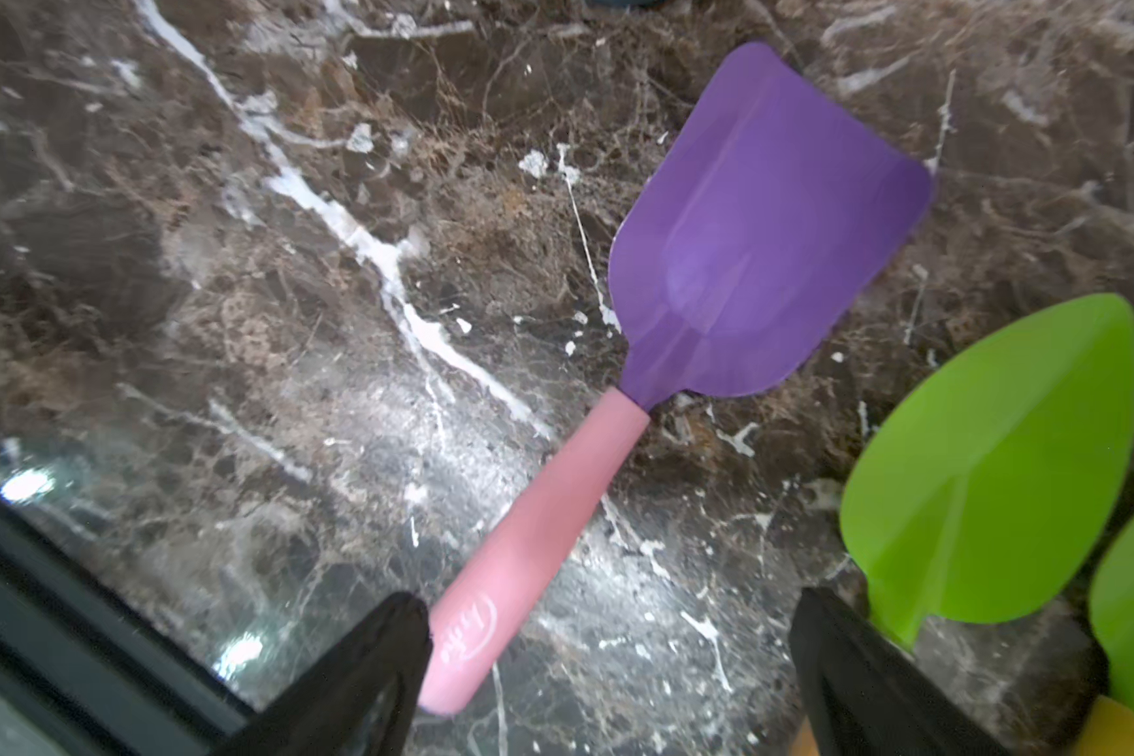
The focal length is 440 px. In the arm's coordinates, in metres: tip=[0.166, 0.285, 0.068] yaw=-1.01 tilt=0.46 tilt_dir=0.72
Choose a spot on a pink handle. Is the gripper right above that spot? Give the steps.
Pink handle: at (479, 613)
Going straight down, the gripper lands at: (626, 515)
Error right in the image ≈ -0.040 m
Error up in the image ≈ -0.017 m
Image right, in the arm's axes = (cos(yaw), sin(yaw)) = (cos(-1.01), sin(-1.01)) = (0.532, -0.847)
Image up, in the arm's axes = (-sin(yaw), cos(yaw)) = (0.847, 0.532)
Move = error right × image right + error up × image up = -0.040 × (0.532, -0.847) + (-0.017) × (0.847, 0.532) = (-0.036, 0.025) m
New position = tip + move = (0.166, 0.285) + (-0.036, 0.025) = (0.130, 0.310) m
Distance to move = √((-0.036)² + 0.025²) = 0.044 m
Lined up (within 0.02 m)? 0.044 ≥ 0.02, so no
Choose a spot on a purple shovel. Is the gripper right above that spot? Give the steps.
Purple shovel: at (780, 205)
Going straight down, the gripper lands at: (626, 515)
Error right in the image ≈ 0.047 m
Error up in the image ≈ 0.096 m
Image right, in the arm's axes = (cos(yaw), sin(yaw)) = (cos(-1.01), sin(-1.01)) = (0.532, -0.847)
Image up, in the arm's axes = (-sin(yaw), cos(yaw)) = (0.847, 0.532)
Move = error right × image right + error up × image up = 0.047 × (0.532, -0.847) + 0.096 × (0.847, 0.532) = (0.106, 0.011) m
New position = tip + move = (0.166, 0.285) + (0.106, 0.011) = (0.272, 0.296) m
Distance to move = √(0.106² + 0.011²) = 0.107 m
Lined up (within 0.02 m)? 0.107 ≥ 0.02, so no
